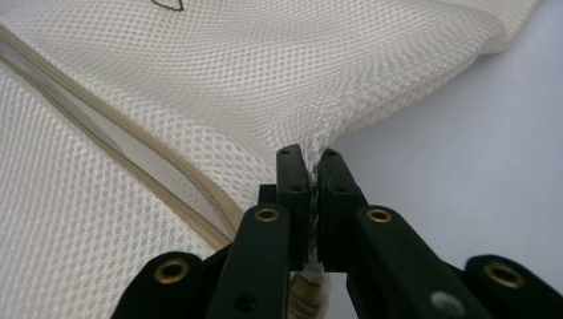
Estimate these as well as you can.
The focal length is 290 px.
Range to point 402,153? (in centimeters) Estimated at 16.9 cm.
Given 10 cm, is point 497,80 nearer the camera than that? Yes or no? no
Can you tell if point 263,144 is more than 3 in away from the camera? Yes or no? yes
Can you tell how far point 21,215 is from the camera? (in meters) I'd say 0.136 m.
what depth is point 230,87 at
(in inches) Looks like 7.0 in.
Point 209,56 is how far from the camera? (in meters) About 0.187 m.
